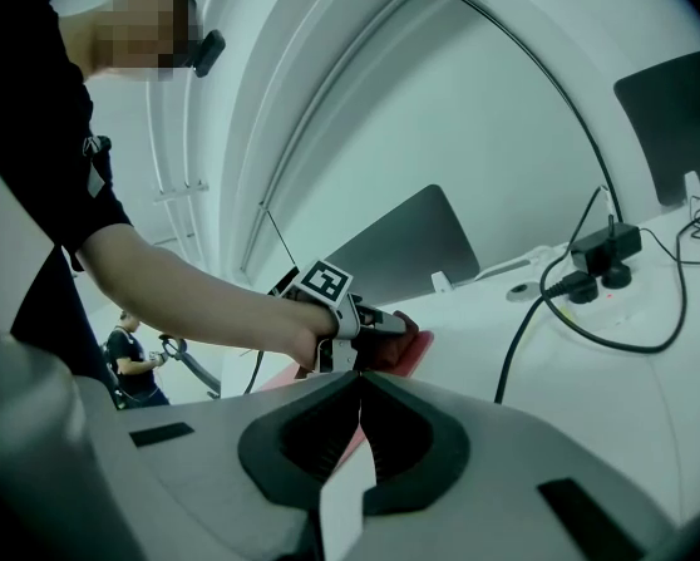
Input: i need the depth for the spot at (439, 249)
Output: 16.7 in, roughly.
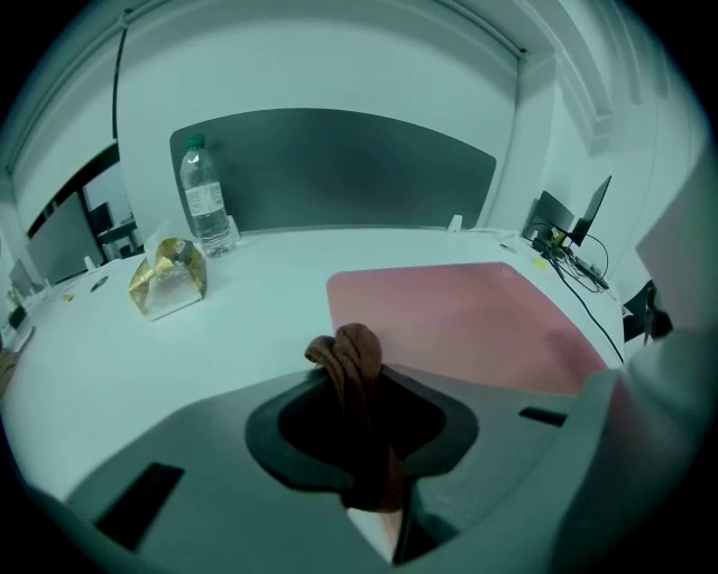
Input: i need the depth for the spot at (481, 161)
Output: 13.4 in, roughly.
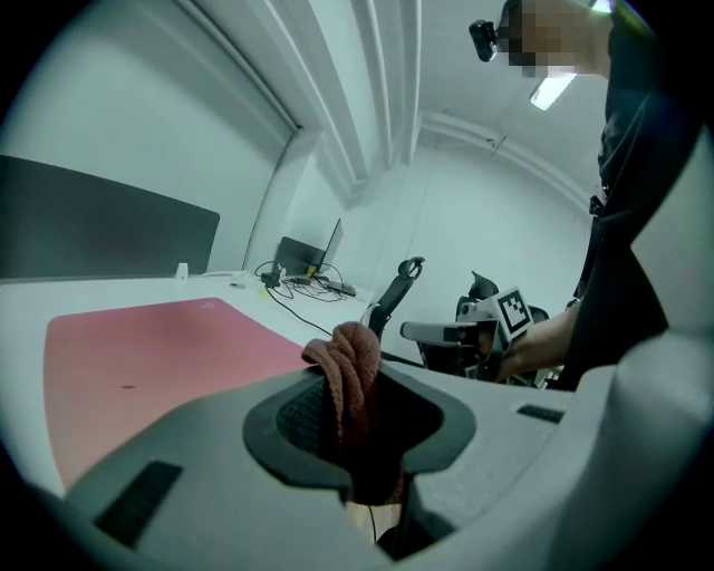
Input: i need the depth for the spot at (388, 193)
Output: 72.8 in, roughly.
